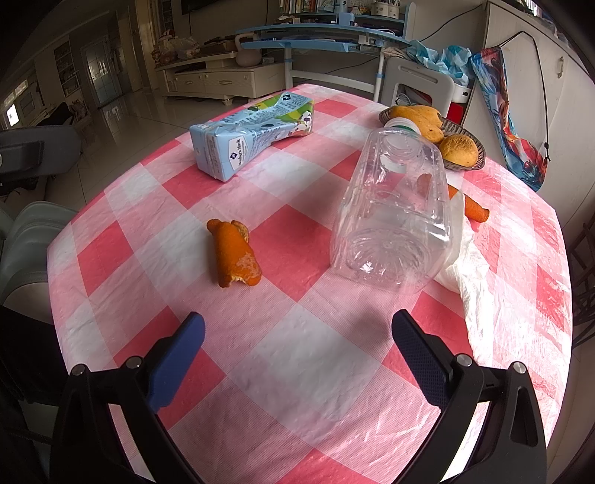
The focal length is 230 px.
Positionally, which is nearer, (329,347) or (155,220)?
(329,347)

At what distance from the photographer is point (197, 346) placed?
0.095 m

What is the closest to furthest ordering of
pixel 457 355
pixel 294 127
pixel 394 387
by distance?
pixel 457 355 → pixel 394 387 → pixel 294 127

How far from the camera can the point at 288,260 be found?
0.449 feet

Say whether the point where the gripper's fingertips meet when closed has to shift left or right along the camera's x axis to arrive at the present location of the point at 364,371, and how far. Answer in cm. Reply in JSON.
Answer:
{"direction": "right", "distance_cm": 3.2}

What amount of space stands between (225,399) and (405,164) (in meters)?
0.148

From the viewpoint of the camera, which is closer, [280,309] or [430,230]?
[430,230]

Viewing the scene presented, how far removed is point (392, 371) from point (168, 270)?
0.144 m

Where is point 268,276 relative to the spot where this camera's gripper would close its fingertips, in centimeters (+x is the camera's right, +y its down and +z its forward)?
(-1.8, -2.2, 0.1)

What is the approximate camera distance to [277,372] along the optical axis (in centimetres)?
9.9

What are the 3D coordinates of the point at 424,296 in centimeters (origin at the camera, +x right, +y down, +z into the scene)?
(7.6, 2.7, 12.1)

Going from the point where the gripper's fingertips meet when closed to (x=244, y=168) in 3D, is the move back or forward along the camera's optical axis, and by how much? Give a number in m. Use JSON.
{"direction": "forward", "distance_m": 0.060}

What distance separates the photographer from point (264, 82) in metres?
1.124

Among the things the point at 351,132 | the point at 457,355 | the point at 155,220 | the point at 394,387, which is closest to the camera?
the point at 457,355

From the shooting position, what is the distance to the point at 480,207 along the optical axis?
14.8cm

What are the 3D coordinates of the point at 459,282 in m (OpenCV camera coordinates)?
(0.093, 0.018, 0.107)

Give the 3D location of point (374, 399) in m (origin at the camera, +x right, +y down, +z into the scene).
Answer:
(0.037, 0.072, 0.090)

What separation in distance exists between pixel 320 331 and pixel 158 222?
0.142 metres

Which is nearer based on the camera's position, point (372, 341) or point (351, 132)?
point (372, 341)

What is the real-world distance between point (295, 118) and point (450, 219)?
0.557 feet

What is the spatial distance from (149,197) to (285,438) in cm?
20.8

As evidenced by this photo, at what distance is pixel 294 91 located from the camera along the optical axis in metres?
0.304

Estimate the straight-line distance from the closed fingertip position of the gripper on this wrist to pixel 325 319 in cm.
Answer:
1.9

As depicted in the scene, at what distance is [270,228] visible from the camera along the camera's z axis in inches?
5.92

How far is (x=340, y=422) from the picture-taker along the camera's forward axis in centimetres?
8.4

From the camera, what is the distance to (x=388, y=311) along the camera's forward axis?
0.117 m

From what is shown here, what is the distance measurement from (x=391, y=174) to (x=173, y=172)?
0.194 metres
